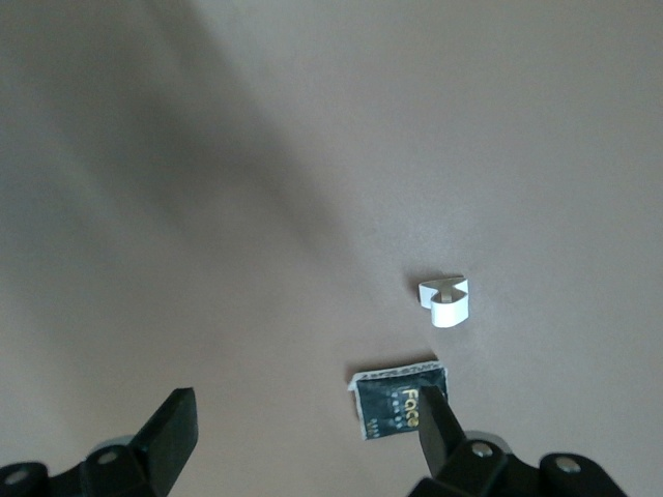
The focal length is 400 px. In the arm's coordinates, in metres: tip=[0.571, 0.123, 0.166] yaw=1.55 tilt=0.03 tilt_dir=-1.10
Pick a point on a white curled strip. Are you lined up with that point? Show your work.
White curled strip: pixel (445, 295)
Spot straight below the gripper: (325, 294)
Error right in the picture: about 0.091 m
Error up in the picture: about 0.007 m
Picture right, in the arm's axes = (cos(yaw), sin(yaw)) = (cos(1.55), sin(1.55)) = (0.021, 1.000)
Picture up, in the arm's axes = (-sin(yaw), cos(yaw)) = (-1.000, 0.021)
Move = error right * picture right + error up * picture up = 0.091 * (0.021, 1.000) + 0.007 * (-1.000, 0.021) = (-0.005, 0.091) m
Goal = tip + move = (0.571, 0.123) + (-0.005, 0.091) = (0.566, 0.214) m
Distance to move = sqrt((-0.005)^2 + 0.091^2) = 0.091 m
Lined up (within 0.02 m)? 0.091 >= 0.02, so no
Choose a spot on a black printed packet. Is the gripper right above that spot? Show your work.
Black printed packet: pixel (385, 392)
Spot straight below the gripper: (325, 294)
Error right in the picture: about 0.049 m
Error up in the picture: about -0.075 m
Picture right, in the arm's axes = (cos(yaw), sin(yaw)) = (cos(1.55), sin(1.55)) = (0.021, 1.000)
Picture up, in the arm's axes = (-sin(yaw), cos(yaw)) = (-1.000, 0.021)
Move = error right * picture right + error up * picture up = 0.049 * (0.021, 1.000) + (-0.075) * (-1.000, 0.021) = (0.076, 0.047) m
Goal = tip + move = (0.571, 0.123) + (0.076, 0.047) = (0.647, 0.170) m
Distance to move = sqrt(0.076^2 + 0.047^2) = 0.089 m
Lined up (within 0.02 m)? 0.089 >= 0.02, so no
